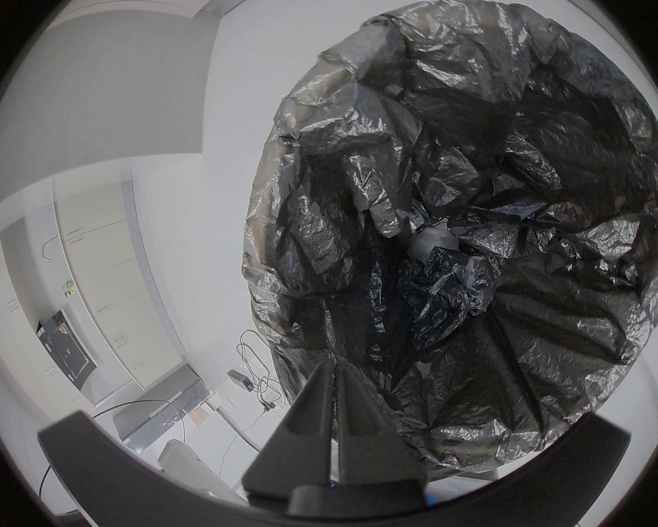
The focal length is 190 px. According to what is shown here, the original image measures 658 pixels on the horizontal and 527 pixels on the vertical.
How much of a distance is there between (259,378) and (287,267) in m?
0.978

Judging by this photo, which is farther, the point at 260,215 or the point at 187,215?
the point at 187,215

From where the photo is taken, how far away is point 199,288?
0.795 meters

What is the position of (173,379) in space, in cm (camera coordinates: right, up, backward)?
(-219.5, -160.7, -185.6)

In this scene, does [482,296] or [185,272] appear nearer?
[482,296]

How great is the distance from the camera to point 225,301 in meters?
0.686

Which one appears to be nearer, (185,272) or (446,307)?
(446,307)

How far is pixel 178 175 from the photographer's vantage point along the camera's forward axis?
1.902 ft

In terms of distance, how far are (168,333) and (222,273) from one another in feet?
6.722

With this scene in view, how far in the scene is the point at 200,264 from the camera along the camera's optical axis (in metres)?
0.699

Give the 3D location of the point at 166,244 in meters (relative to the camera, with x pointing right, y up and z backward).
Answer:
(-0.966, 0.119, -0.893)

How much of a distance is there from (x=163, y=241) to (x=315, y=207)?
1.326 m

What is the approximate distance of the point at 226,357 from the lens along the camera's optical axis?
3.249ft

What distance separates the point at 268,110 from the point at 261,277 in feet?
1.344

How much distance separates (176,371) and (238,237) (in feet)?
9.377

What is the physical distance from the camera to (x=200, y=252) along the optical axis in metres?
0.664

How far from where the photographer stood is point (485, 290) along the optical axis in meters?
0.143

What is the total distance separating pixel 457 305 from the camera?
145mm

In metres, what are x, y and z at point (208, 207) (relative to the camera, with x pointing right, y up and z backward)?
(-0.392, 0.183, -0.531)

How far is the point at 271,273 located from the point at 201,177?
2.075 ft

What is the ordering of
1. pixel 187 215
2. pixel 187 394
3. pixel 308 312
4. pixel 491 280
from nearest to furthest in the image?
pixel 308 312, pixel 491 280, pixel 187 215, pixel 187 394

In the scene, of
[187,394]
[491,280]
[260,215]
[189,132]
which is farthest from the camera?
[187,394]

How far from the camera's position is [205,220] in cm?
56.3
